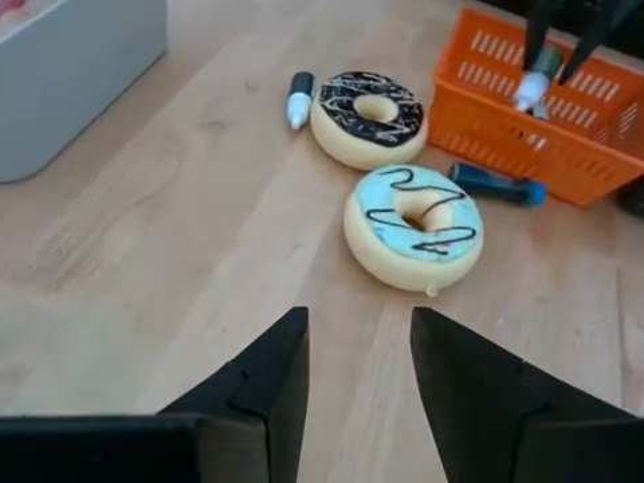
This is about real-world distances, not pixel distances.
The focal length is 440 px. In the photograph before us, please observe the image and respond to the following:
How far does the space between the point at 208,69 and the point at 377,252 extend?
0.206 m

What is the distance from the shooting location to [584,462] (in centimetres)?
4.7

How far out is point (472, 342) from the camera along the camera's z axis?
8.4 centimetres

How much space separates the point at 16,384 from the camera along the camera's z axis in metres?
0.194

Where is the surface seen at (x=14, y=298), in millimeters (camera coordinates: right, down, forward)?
(-155, 29, 215)

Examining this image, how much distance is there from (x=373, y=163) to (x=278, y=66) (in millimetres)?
130

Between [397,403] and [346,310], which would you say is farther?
[346,310]

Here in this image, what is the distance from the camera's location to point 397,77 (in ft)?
1.213

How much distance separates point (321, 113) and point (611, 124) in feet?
0.765

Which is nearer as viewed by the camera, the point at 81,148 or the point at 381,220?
the point at 381,220

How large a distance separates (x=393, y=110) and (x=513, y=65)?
0.414ft

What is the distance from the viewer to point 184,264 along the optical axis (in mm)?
241

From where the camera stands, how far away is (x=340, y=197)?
28.5cm

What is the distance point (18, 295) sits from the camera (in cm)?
21.6

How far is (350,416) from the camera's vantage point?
0.693ft

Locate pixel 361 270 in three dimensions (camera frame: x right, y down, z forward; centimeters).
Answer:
(2.3, 1.7, 25.8)

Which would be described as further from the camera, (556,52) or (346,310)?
(556,52)

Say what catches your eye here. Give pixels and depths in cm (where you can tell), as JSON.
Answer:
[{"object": "chocolate donut", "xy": [368, 116], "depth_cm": 31.0}, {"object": "mint-iced donut", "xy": [416, 227]}, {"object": "blue marker", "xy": [497, 184], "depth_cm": 29.6}]
